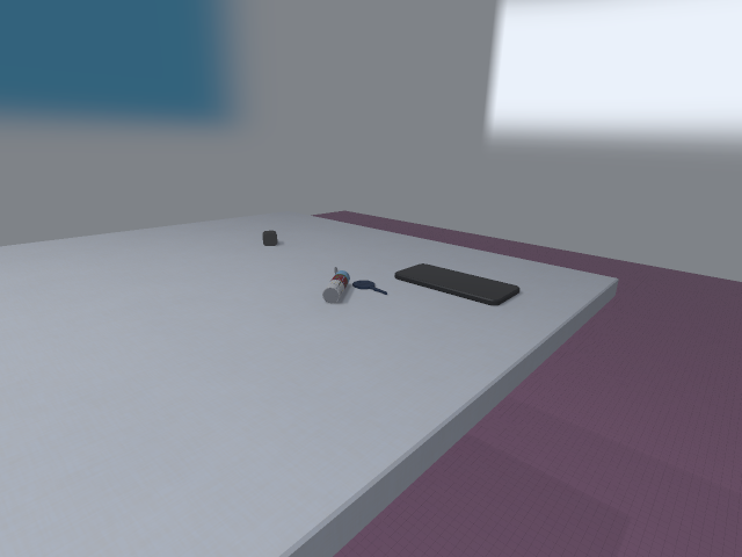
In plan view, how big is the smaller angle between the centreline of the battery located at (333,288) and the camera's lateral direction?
83°
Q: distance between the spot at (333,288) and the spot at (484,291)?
19.2 cm
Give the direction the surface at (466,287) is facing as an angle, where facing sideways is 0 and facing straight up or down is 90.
88°
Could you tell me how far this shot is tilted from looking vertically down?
72°
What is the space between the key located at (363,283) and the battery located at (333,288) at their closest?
0.5 cm
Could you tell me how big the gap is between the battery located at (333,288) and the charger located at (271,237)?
24.0 cm
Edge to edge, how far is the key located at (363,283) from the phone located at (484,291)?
4.1 cm
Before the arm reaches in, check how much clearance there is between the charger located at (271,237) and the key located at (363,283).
24.8 cm
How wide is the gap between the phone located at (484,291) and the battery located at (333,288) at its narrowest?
7.2 cm
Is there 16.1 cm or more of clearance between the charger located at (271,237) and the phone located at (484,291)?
yep
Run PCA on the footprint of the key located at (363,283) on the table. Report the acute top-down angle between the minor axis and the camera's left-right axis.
42°
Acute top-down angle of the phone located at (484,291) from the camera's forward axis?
50°
